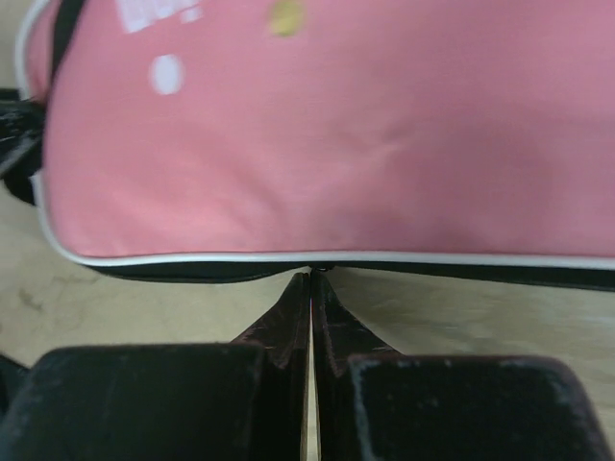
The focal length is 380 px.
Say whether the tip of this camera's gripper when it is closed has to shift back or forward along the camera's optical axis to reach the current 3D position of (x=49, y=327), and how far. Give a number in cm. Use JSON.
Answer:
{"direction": "forward", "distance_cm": 10.1}

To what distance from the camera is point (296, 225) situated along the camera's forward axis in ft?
0.384

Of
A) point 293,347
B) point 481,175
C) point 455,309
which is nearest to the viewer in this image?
point 293,347

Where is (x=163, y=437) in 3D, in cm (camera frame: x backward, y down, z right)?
(-2.9, 1.6, -1.2)

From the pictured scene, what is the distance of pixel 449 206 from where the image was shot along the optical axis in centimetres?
10.8

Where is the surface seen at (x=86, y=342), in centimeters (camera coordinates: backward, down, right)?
(-23.8, 6.8, -14.6)

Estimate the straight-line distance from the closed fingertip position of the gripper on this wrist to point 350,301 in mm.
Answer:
17

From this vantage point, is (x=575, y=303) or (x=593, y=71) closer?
(x=593, y=71)

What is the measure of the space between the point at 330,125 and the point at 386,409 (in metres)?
0.095

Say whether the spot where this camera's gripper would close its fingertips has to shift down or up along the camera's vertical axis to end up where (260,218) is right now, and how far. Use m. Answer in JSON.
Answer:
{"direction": "up", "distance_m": 0.024}

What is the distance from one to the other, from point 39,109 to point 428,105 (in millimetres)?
144

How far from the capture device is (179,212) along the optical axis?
0.417 feet

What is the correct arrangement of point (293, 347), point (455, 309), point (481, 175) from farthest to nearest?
point (455, 309) > point (481, 175) > point (293, 347)

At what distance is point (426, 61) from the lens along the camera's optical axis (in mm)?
101

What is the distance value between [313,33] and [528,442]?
109mm

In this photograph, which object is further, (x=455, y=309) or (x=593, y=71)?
(x=455, y=309)

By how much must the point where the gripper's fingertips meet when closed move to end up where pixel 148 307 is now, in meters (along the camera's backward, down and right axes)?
(-0.051, 0.020, -0.087)

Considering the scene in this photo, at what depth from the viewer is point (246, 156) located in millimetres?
119

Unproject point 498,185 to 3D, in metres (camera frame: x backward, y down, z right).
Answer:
(-0.103, -0.014, 0.050)

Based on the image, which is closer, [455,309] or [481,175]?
[481,175]

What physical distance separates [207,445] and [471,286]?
4.61 inches

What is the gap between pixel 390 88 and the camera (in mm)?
106

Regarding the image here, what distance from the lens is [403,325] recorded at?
0.144 meters

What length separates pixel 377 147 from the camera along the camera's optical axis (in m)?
0.111

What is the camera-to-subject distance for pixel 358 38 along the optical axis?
0.342 ft

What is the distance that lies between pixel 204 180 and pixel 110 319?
14.2cm

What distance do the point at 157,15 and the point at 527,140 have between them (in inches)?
4.56
